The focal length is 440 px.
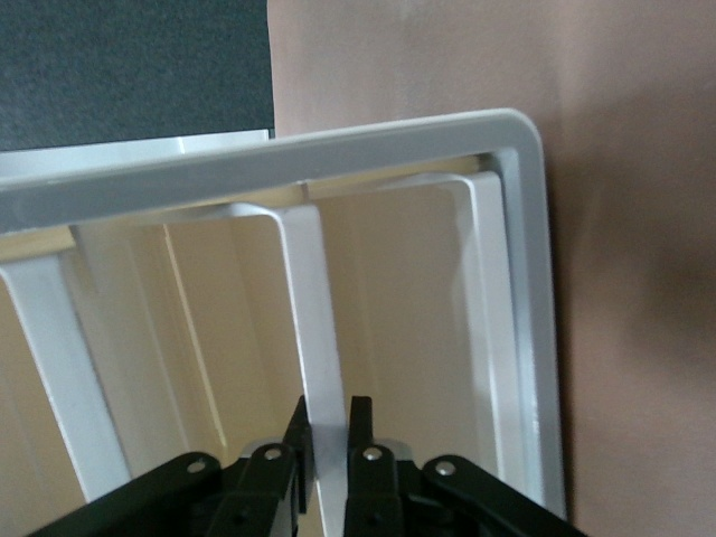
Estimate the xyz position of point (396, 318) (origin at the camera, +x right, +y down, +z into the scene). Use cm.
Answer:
(1.7, 2.2, 21.2)

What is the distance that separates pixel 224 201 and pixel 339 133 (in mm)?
38

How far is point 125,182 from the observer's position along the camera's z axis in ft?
0.350

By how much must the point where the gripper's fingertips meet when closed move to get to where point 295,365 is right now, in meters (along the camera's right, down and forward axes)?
(-0.025, -0.012, 0.071)

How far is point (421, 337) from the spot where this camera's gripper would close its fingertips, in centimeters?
6.5

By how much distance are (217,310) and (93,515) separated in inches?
5.41

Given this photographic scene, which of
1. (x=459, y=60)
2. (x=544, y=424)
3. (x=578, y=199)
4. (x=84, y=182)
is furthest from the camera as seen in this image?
(x=459, y=60)

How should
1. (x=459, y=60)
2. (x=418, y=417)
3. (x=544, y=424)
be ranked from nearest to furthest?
1. (x=544, y=424)
2. (x=459, y=60)
3. (x=418, y=417)

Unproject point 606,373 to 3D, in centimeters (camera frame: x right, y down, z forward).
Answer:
(8.5, 3.5, 14.9)

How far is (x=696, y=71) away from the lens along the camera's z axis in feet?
0.351

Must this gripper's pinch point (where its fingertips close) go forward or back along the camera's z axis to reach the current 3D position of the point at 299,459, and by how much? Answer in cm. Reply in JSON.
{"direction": "back", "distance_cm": 3.9}

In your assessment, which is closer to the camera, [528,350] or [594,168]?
[594,168]

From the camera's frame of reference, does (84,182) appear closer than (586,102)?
Yes

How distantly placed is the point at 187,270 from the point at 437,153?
0.137m

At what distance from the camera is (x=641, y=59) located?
11.8cm

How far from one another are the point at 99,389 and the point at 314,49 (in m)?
0.338

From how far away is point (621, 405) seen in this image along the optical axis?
146mm

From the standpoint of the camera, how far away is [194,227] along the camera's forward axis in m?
0.205

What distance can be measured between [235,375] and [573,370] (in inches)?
6.56

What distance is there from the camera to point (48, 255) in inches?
4.36

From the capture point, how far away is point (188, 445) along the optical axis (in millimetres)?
194

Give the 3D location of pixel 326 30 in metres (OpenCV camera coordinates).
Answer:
(-0.028, -0.190, 0.337)

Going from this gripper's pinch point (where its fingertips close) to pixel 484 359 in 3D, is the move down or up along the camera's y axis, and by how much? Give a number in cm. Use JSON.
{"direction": "up", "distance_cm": 2.9}

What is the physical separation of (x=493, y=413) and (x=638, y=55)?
127 millimetres

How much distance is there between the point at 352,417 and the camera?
144 millimetres

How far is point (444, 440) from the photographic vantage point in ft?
0.698

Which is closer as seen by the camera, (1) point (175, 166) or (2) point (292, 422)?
(1) point (175, 166)
